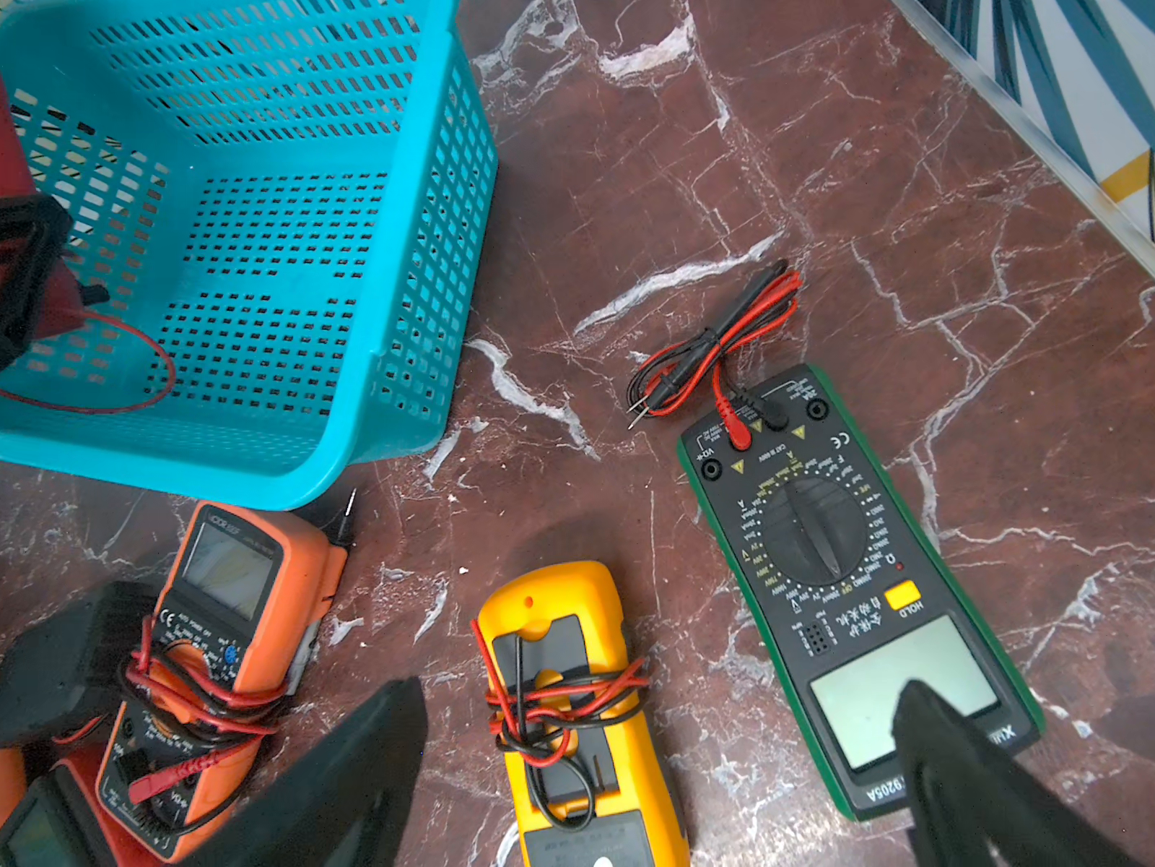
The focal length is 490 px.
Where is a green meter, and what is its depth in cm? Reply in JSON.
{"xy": [867, 618], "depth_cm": 20.5}
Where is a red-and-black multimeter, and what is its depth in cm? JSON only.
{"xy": [251, 585], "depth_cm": 26.4}
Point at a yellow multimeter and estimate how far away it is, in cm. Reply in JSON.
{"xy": [593, 792], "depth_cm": 20.7}
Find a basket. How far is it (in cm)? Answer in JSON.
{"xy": [260, 149], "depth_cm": 36.3}
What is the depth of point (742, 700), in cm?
23.6
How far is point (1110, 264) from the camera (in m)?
0.234
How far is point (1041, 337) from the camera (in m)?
0.235
